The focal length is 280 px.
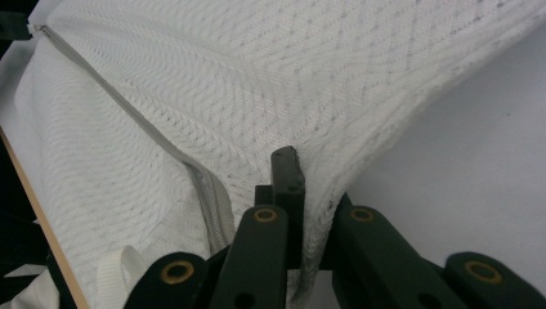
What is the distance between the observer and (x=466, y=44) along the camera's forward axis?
8.9 centimetres

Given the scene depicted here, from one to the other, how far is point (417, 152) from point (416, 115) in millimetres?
31

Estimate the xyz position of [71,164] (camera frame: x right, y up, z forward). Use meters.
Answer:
(-0.150, -0.007, 0.207)

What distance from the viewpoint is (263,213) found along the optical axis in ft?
0.241

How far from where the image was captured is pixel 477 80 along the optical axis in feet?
0.293

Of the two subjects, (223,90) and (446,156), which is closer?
(446,156)

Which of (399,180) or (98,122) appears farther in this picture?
(98,122)

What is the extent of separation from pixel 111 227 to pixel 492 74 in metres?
0.205

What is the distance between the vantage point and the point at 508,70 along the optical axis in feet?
0.283

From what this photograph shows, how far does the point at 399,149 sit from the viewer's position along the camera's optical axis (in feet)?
0.355

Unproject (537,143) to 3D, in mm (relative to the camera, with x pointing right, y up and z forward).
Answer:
(92, 4, 97)

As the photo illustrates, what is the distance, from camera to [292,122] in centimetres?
12.0

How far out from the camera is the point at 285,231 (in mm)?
65

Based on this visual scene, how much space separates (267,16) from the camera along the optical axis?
0.162 m

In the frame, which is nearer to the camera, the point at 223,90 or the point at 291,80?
the point at 291,80

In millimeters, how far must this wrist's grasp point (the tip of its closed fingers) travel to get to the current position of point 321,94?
33

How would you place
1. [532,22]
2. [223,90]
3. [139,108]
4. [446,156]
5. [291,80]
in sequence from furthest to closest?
1. [139,108]
2. [223,90]
3. [291,80]
4. [446,156]
5. [532,22]

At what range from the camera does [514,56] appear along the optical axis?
0.086 m

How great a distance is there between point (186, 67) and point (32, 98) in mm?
195

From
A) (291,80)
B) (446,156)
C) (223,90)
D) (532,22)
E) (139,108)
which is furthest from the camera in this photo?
(139,108)

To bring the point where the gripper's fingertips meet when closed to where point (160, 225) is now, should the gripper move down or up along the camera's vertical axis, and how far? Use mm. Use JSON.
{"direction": "down", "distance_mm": 32}

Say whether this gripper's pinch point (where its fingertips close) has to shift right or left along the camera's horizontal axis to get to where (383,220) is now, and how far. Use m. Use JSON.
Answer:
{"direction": "right", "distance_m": 0.018}

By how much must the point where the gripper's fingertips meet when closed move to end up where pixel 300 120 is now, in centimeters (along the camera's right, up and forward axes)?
(0.3, 2.1, 0.5)

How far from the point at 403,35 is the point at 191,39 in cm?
13.5

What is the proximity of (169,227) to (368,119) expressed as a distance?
0.367ft

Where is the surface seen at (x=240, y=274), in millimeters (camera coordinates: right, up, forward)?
(-6, -23, 53)

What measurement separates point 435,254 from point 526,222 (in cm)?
3.0
